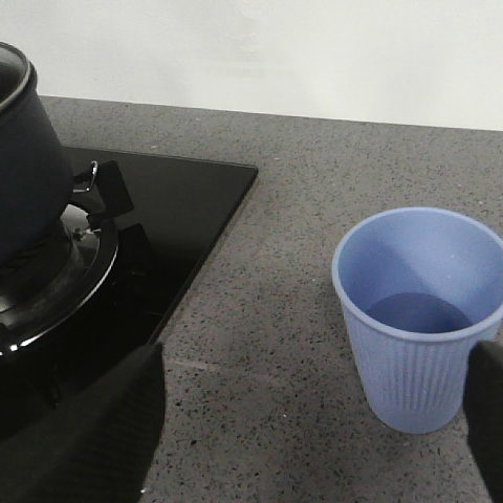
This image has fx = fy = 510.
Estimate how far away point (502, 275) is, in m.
0.236
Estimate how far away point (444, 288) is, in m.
0.283
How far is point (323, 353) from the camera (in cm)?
33.0
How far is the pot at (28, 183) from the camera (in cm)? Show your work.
Real span ≈ 11.7 cm
Edges: (28, 60), (28, 246)
Span in pixels = 246 − 60 = 186 px
Distance = focal length × real span ÷ span in pixels = 510 × 11.7 ÷ 186 = 32.1 cm
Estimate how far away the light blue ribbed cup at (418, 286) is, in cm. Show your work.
Real span ≈ 10.8 cm
Edges: (364, 393), (456, 213)
Span in pixels = √((456 − 364)² + (393 − 213)²) = 202 px
Distance = focal length × real span ÷ span in pixels = 510 × 10.8 ÷ 202 = 27.3 cm
